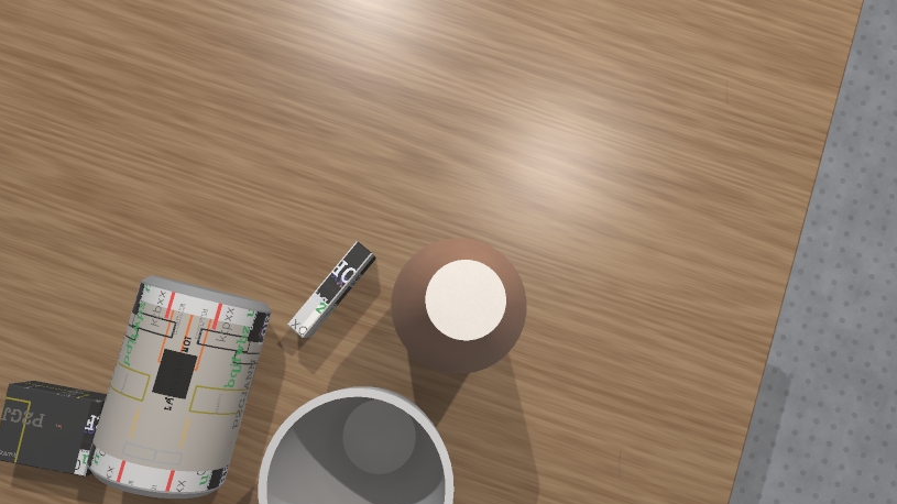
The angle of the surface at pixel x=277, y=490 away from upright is 4°.
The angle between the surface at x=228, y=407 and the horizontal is 65°.
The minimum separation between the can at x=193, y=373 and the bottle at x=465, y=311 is 76 millimeters.
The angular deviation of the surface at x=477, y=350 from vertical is 28°.
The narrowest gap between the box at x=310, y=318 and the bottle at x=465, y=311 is 28 millimeters.
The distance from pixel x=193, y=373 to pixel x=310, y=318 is 74 millimeters.
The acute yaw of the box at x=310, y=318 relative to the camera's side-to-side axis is 51°.
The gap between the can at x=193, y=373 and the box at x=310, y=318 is 11 millimeters.
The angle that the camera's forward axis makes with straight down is 7°.
